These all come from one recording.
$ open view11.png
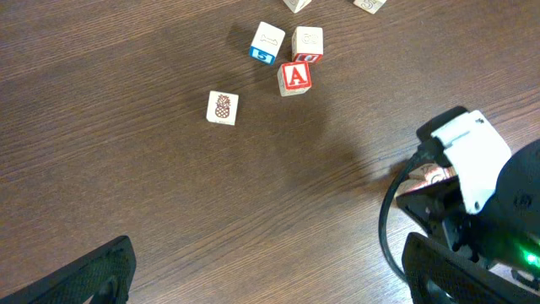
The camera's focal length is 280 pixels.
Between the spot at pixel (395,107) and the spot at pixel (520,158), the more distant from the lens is the spot at pixel (395,107).
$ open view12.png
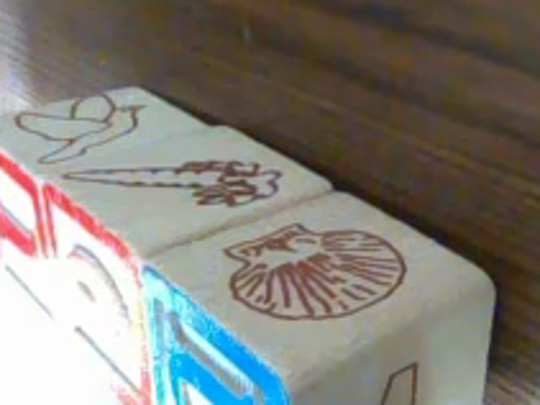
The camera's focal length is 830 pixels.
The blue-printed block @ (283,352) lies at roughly 87 mm from the camera.
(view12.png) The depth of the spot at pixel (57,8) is 179 mm.
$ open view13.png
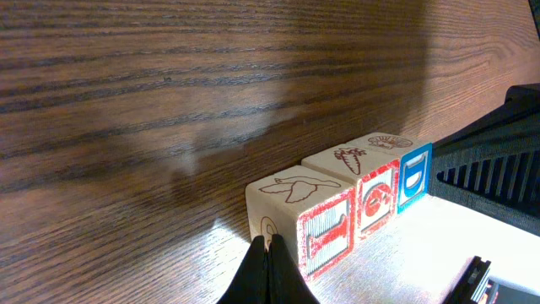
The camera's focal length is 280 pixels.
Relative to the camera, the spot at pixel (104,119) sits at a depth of 74 mm.
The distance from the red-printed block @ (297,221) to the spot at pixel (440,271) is 330 mm.
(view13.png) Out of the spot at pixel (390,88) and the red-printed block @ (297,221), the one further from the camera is the spot at pixel (390,88).
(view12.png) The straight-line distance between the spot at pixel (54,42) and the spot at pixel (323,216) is 96 mm.
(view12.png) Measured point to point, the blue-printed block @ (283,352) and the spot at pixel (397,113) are 37 mm apart.
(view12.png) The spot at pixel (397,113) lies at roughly 107 mm from the camera.
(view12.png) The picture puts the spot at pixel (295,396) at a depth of 84 mm.
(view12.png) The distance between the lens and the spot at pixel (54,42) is 185 mm.
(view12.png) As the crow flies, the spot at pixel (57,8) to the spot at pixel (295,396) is 121 mm.
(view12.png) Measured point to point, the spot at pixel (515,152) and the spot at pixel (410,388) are 30 mm apart.
